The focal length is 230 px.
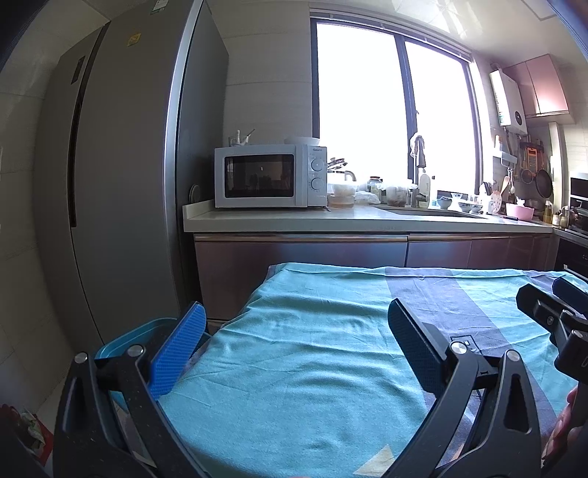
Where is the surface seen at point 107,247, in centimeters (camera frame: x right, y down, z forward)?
(-65.3, 3.5, 57.6)

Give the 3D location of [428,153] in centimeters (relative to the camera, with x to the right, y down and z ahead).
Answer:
(93.0, -58.9, 131.8)

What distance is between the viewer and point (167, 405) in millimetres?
137

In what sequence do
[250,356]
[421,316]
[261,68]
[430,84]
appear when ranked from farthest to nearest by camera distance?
[430,84]
[261,68]
[421,316]
[250,356]

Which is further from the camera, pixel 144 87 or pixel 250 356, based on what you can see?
pixel 144 87

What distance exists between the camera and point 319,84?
118.5 cm

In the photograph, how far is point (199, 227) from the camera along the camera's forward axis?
66.9 centimetres

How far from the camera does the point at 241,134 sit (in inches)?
39.19

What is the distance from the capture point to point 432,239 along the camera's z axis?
0.71 meters

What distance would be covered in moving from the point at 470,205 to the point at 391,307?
4.885 feet

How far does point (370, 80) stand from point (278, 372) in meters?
1.62

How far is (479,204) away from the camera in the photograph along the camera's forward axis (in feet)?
3.69

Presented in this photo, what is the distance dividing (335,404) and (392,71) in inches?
69.73

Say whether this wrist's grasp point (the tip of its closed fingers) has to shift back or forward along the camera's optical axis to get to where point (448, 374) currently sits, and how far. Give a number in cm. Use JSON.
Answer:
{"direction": "back", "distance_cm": 7.5}

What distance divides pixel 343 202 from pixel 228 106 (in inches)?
32.76

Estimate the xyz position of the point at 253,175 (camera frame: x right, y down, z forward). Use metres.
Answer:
(-0.165, -0.240, 0.843)

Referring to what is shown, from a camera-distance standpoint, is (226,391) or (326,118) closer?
(226,391)

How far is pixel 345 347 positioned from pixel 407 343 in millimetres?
179

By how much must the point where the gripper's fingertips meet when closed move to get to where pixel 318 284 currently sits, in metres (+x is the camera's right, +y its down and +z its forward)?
(0.042, 0.053, 0.289)

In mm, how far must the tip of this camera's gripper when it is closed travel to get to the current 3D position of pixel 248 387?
128

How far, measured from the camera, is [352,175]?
111.6cm

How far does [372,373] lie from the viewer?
19.6cm

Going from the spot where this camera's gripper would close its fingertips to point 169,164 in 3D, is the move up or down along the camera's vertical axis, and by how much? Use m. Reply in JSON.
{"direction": "up", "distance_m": 0.250}

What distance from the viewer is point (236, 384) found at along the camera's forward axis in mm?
180

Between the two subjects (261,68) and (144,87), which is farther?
(261,68)

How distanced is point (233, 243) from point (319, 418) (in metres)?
0.59

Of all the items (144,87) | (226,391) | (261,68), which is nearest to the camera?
(226,391)
